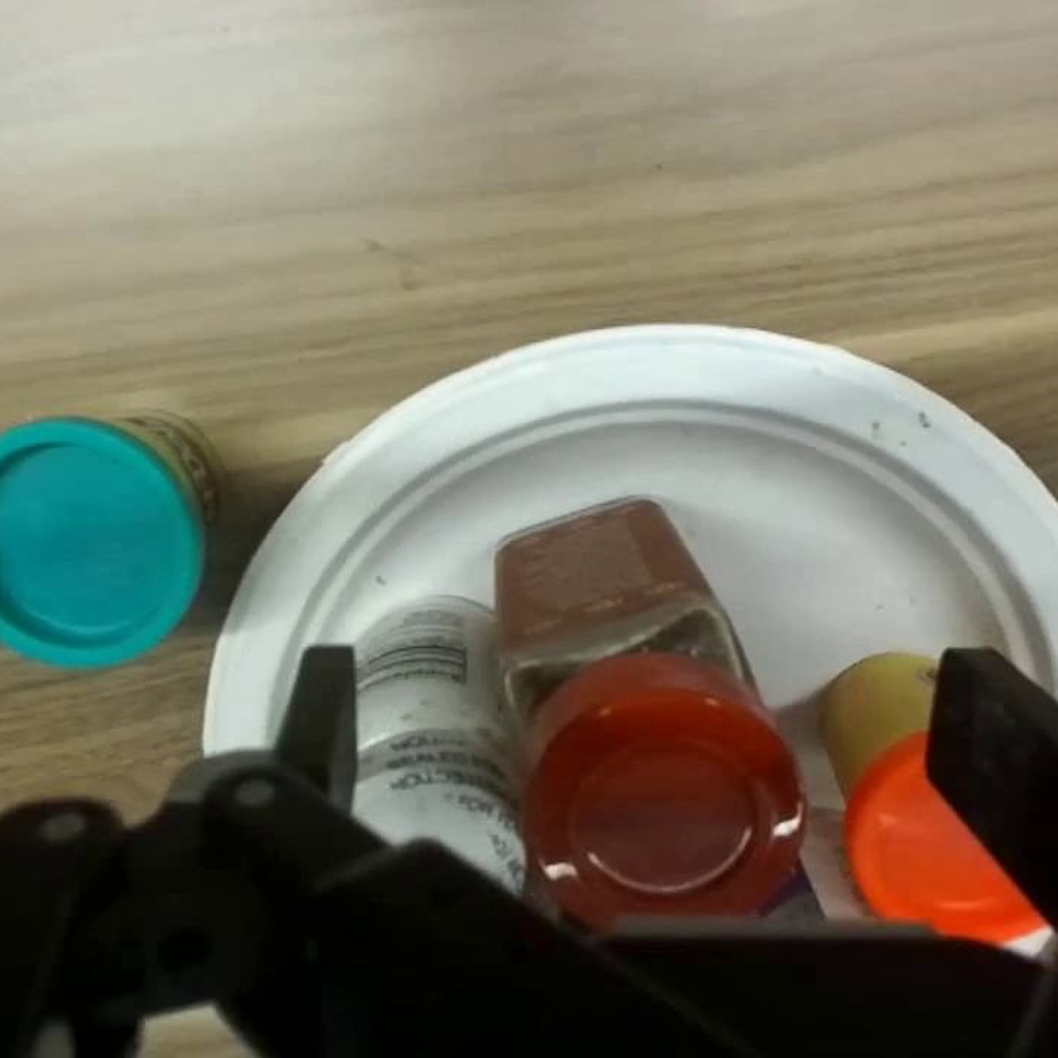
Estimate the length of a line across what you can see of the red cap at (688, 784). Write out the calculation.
Actual span ≈ 4.1 cm
Edges: (525, 800), (797, 774)
Span in pixels = √((797 - 525)² + (800 - 774)²) = 273 px
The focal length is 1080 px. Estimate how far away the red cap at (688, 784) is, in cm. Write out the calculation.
Depth = focal length · actual span / span in pixels = 1080 · 4.1 / 273 = 16.2 cm
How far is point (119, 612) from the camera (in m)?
0.220
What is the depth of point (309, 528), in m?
0.246
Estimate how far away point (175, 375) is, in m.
0.257
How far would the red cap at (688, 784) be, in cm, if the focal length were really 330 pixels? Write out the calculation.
Depth = focal length · actual span / span in pixels = 330 · 4.1 / 273 = 5.0 cm
